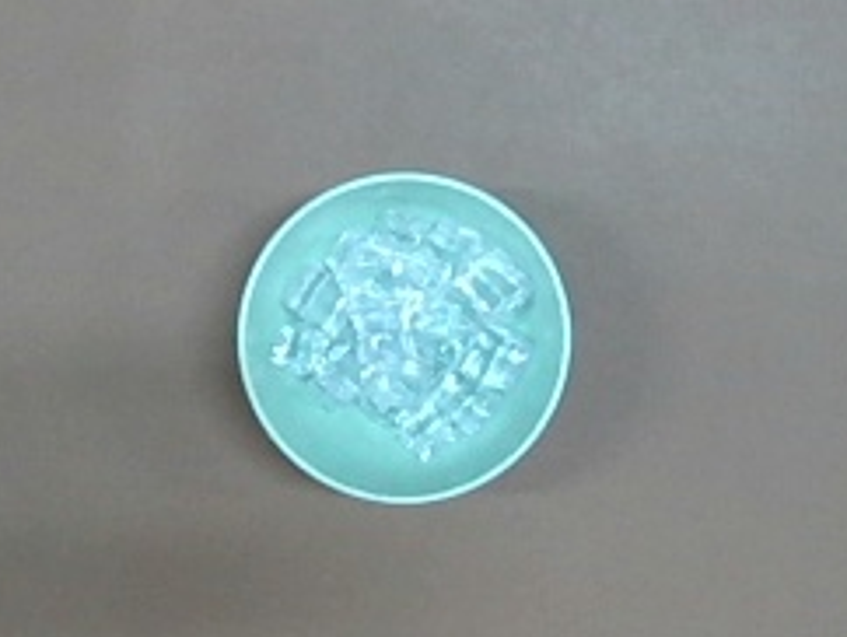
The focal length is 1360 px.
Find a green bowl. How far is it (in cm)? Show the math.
Pixel: (341, 446)
Edges: (239, 337), (568, 337)
Size in pixels = 568 - 239 = 329 px
Physical size ≈ 13.6 cm
Distance = focal length · physical size / size in pixels = 1360 · 13.6 / 329 = 56.2 cm
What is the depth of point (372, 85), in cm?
58.4
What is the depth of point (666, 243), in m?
0.59
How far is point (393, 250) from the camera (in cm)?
56.9
